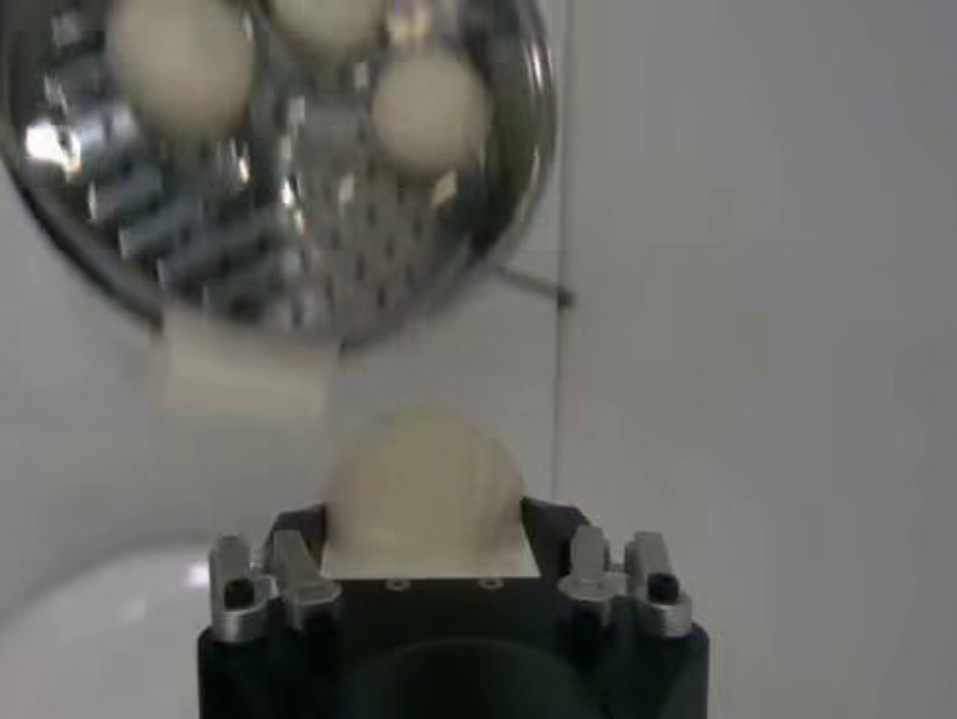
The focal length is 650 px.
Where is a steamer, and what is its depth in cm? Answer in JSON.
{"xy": [258, 178], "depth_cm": 37.7}
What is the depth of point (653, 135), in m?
0.605
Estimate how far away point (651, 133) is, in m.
0.605
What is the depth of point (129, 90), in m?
0.336
